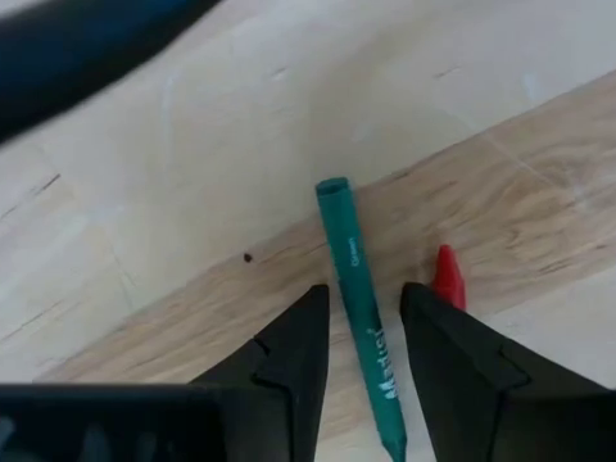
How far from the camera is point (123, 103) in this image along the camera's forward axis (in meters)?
0.09

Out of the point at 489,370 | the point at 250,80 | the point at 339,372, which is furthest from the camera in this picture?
the point at 339,372

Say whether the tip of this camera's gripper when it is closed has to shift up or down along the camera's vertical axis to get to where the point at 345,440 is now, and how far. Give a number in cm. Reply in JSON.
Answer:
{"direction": "down", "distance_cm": 3.9}

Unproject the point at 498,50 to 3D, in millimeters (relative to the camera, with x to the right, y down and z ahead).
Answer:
(36, -34, 77)

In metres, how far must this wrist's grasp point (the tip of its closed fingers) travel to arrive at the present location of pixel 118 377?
0.07

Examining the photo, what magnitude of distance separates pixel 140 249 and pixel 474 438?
3.08 inches

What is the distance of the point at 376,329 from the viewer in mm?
96

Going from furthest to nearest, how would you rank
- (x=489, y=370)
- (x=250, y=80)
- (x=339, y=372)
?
(x=339, y=372), (x=250, y=80), (x=489, y=370)

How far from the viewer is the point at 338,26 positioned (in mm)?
78

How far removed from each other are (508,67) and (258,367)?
7.2 centimetres

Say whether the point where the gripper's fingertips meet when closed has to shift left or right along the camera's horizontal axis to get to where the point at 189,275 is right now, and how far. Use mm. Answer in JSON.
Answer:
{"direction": "left", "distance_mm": 44}

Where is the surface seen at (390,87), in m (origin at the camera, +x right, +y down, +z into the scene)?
(0.016, -0.028, 0.081)

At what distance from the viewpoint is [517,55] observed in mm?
77

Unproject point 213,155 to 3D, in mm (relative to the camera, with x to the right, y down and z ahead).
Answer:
(-20, -16, 88)

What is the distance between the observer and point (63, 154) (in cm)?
9.0

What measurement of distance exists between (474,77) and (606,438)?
6.5 centimetres

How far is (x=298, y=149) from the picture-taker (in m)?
0.09

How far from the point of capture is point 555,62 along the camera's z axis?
0.08 metres

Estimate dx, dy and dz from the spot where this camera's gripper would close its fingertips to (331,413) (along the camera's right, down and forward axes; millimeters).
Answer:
(-10, 30, 4)

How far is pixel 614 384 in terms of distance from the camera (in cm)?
10.4

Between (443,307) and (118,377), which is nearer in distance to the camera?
(443,307)

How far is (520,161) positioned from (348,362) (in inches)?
2.47

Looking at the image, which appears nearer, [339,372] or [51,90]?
[51,90]

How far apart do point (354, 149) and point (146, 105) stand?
43mm

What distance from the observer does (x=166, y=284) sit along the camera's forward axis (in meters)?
0.10

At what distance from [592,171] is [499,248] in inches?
0.97

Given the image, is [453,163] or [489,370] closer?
[489,370]
